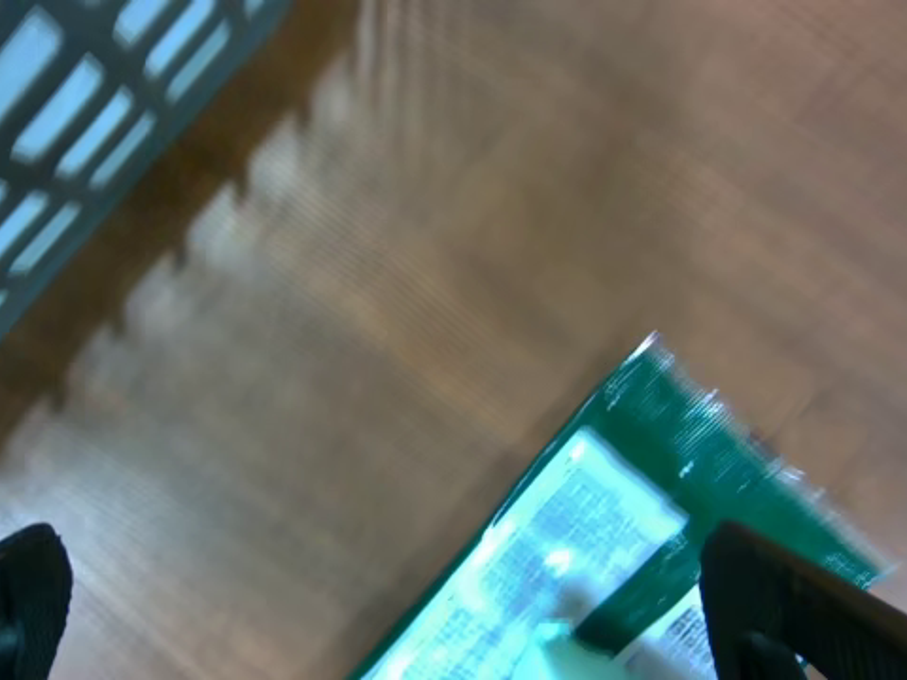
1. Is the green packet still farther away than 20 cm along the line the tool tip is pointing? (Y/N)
N
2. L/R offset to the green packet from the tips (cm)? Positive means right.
10.2
